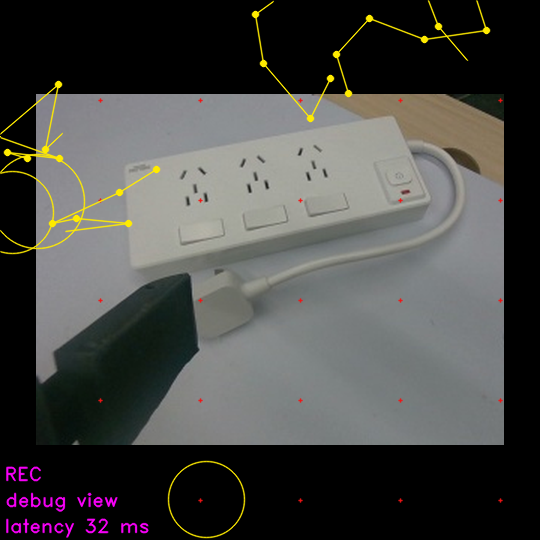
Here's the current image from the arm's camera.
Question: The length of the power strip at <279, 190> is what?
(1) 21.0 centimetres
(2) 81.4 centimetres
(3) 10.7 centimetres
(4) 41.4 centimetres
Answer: 1

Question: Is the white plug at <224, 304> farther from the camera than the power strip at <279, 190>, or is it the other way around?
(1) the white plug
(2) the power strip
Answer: 2

